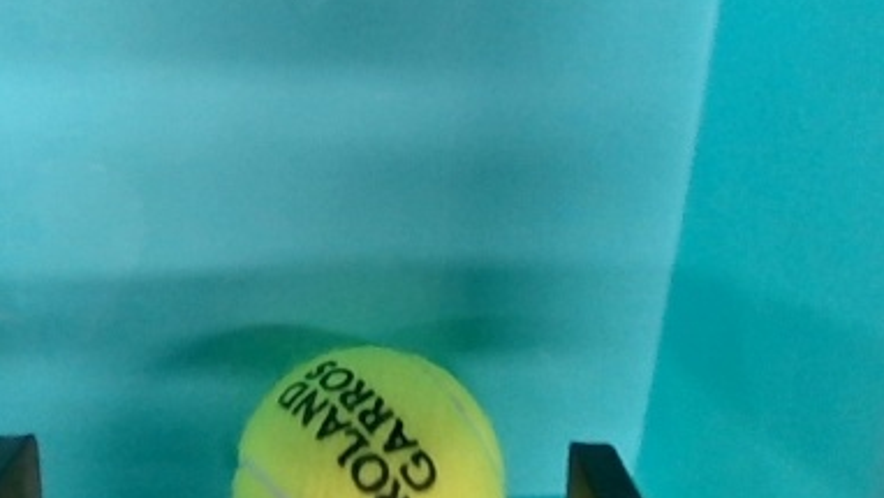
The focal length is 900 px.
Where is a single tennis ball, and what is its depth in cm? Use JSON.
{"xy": [366, 494], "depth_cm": 18.9}
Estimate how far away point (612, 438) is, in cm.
27.7
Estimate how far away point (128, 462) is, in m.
0.252
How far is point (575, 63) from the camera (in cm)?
23.9
